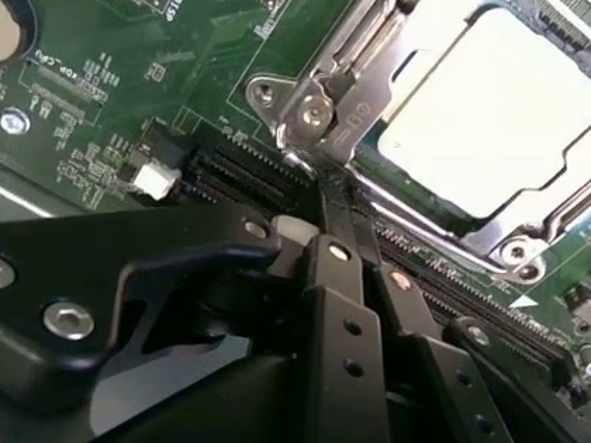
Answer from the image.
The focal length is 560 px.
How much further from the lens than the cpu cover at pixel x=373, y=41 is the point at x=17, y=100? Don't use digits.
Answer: twenty-one millimetres
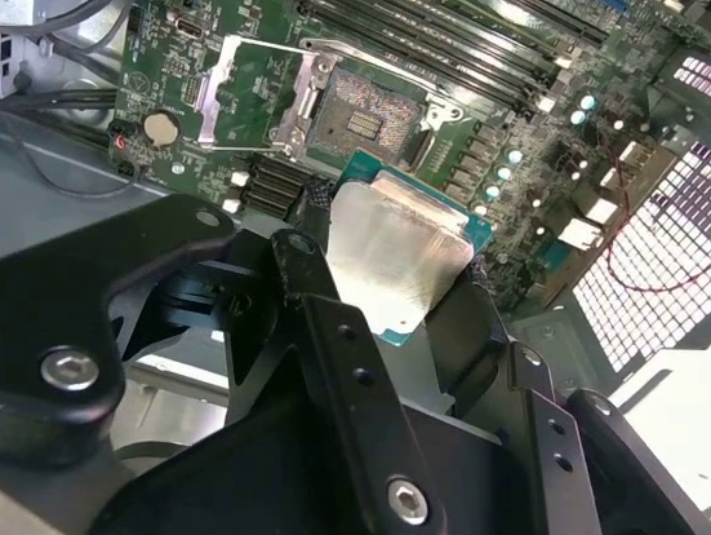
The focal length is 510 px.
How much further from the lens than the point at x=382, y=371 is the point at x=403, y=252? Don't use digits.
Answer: sixty-two millimetres
